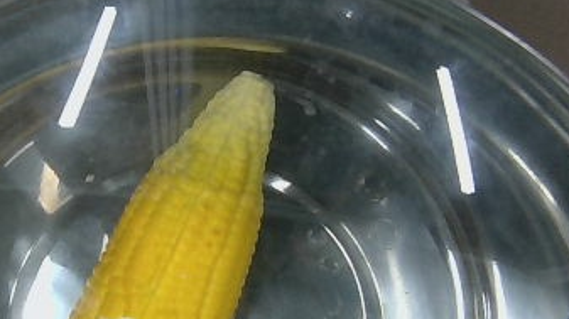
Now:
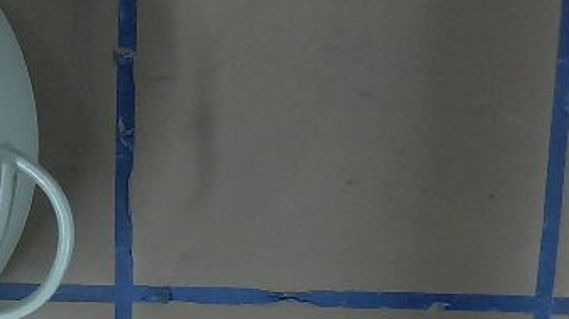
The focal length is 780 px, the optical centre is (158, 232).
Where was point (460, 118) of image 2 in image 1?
out of view
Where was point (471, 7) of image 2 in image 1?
out of view
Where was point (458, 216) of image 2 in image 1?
out of view
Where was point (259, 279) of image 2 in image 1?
out of view
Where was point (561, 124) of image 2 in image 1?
out of view
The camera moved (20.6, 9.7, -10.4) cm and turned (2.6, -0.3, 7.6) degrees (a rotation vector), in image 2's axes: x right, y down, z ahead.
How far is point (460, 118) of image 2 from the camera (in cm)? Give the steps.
In image 1: out of view, so can't triangulate
Depth by eye ~ 42.3 cm
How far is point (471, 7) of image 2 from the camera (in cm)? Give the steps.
In image 1: out of view, so can't triangulate
Depth by eye ~ 41.5 cm
